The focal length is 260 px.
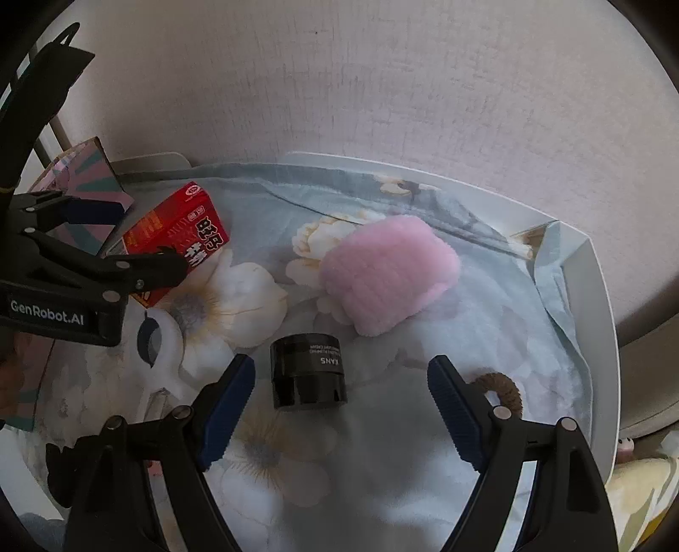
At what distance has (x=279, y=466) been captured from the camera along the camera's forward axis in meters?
0.10

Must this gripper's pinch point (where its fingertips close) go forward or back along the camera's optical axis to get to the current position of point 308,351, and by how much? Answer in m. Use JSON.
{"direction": "back", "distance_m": 0.020}

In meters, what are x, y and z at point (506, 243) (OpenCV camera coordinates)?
(0.122, -0.029, 0.162)

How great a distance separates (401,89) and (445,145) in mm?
44

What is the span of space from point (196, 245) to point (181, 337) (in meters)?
0.06

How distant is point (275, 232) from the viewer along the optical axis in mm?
177

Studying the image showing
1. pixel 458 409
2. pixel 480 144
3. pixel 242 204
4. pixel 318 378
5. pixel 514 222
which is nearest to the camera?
pixel 458 409

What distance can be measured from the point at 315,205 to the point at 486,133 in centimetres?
12.9

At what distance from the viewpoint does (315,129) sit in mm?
156

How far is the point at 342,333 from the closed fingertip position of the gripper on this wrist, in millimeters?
15

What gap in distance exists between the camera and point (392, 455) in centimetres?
10.5

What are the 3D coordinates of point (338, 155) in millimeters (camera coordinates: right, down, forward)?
(0, -90, 169)

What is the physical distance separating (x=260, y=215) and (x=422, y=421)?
0.566 ft

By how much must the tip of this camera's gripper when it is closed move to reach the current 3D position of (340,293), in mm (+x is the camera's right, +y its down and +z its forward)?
(0, -31, 21)

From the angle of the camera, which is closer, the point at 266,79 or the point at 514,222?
the point at 266,79

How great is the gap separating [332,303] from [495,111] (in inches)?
5.92

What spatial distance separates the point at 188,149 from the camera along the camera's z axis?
19.1 centimetres

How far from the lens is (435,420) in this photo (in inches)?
4.46

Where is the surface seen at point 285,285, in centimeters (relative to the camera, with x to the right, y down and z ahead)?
(-3.2, 0.1, 15.6)

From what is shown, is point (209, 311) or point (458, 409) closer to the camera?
point (458, 409)

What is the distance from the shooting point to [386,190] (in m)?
0.17

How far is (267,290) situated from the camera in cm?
15.5

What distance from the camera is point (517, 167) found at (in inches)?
4.99

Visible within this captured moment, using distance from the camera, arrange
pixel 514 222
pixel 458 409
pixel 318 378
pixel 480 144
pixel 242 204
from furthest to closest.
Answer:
pixel 242 204 > pixel 514 222 > pixel 480 144 > pixel 318 378 > pixel 458 409

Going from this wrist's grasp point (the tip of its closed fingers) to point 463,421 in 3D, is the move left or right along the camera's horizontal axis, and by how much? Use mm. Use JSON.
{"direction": "right", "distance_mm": 38}

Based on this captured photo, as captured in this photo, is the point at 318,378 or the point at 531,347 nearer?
the point at 318,378

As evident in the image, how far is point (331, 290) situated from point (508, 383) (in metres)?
0.12
